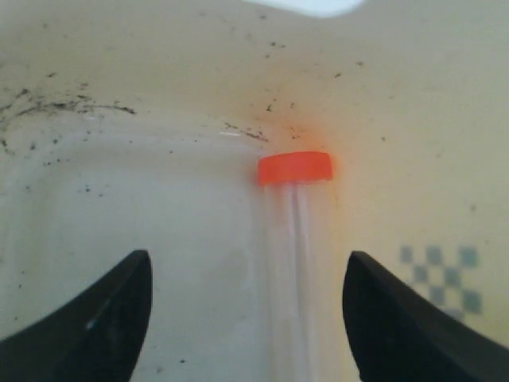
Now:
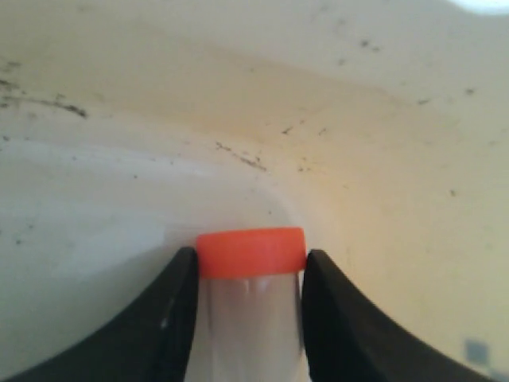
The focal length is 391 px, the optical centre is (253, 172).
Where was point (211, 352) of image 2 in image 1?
[288, 303]
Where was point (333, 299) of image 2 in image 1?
on the gripper
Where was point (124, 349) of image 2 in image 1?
on the gripper
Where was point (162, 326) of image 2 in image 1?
on the gripper
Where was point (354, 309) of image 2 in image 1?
on the gripper
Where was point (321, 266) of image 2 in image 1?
on the gripper
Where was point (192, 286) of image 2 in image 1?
on the gripper
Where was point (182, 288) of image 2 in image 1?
on the gripper
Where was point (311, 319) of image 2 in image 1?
on the gripper
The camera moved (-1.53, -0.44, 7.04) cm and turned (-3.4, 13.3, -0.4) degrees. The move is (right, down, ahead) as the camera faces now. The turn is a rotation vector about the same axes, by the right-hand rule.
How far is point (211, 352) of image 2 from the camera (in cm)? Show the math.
In image 1: (288, 303)
Lens distortion: small
With the camera's turn undone = (288, 303) rotated by (3.4, -13.3, 0.4) degrees = (196, 278)
Disparity in y = 278 - 352 = -74 px
Pixels from centre = 278 - 172 = 106 px
Depth = (focal length × move down - pixels from centre × move ahead) / disparity = (391 × (-0.44) - 106 × 7.04) / (-74) = (-172.04 - 746.24) / (-74) = -918.28 / (-74) = 12.4 cm
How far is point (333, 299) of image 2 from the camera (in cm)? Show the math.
In image 1: it moves with the camera, so can't triangulate
Depth ≈ 9.0 cm
